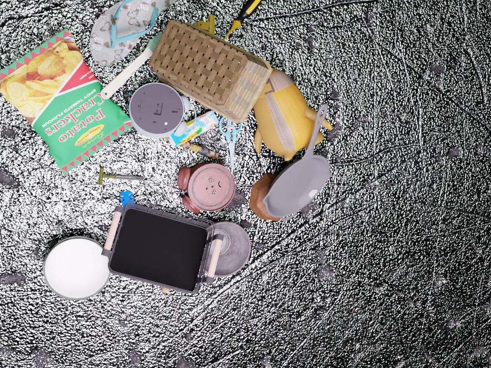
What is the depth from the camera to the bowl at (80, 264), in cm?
111.5
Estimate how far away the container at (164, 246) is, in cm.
104.7
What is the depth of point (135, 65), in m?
1.048
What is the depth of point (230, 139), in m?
1.173
